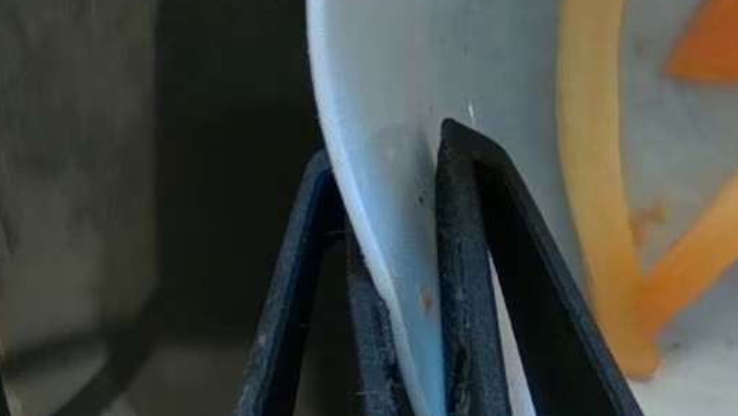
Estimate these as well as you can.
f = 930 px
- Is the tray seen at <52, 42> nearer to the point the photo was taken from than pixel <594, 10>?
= no
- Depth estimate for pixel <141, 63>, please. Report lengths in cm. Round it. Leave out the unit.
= 16
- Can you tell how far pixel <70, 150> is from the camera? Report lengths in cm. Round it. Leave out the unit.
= 17
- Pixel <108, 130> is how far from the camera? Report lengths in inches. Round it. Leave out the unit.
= 7
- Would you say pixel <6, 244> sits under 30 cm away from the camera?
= yes
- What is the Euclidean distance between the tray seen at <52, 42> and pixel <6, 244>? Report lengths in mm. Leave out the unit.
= 43
